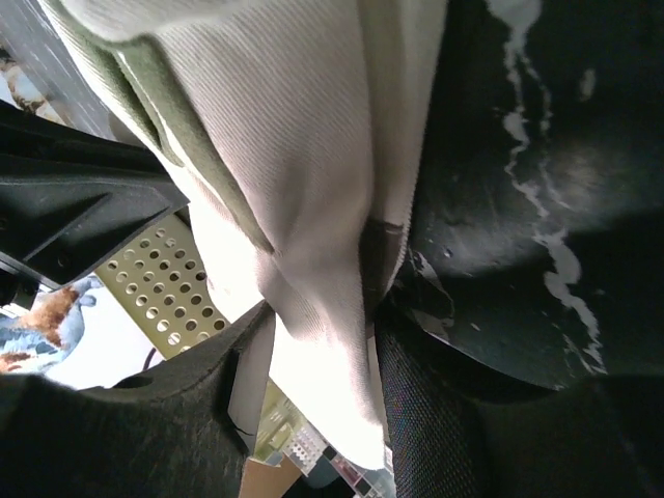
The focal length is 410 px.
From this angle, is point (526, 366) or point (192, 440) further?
point (526, 366)

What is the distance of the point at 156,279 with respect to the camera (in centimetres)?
33.4

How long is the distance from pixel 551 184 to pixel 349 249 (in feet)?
0.154

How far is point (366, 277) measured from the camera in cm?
11.6

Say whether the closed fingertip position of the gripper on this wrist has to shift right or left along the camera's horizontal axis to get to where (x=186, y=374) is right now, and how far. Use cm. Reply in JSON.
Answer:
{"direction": "left", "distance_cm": 2.6}

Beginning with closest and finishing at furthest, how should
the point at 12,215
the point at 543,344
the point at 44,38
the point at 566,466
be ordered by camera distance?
the point at 566,466 < the point at 543,344 < the point at 12,215 < the point at 44,38

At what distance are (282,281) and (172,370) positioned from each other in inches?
1.79

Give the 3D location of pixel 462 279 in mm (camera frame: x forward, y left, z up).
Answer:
(102, -32, -7)

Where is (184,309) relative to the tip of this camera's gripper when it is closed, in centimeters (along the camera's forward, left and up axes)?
(17.3, 11.5, -2.5)

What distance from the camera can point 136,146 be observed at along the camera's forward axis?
19.2 cm

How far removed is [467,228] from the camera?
0.087 m

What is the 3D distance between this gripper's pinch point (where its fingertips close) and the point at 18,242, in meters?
0.139

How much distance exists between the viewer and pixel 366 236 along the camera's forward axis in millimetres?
103

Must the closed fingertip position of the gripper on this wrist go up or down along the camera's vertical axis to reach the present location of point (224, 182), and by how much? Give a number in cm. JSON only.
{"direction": "up", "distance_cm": 3.6}

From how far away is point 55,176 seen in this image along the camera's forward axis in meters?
0.164

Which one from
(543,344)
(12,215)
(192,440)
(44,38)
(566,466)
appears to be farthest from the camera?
(44,38)

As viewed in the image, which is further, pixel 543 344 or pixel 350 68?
pixel 543 344

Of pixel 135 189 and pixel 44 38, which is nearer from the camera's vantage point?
pixel 135 189

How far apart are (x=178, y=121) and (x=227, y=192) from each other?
2.0 cm

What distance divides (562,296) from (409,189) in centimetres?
3.7

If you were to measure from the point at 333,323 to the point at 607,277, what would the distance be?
0.225ft

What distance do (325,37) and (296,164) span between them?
0.026m

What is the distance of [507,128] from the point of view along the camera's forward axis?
0.210 feet

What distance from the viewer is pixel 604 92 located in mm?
51

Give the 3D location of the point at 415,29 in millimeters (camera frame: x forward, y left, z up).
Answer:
(61, -13, 34)

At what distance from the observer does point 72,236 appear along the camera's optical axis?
19.2cm

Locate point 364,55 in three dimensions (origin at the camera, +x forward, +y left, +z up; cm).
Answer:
(6.6, -0.5, 3.2)
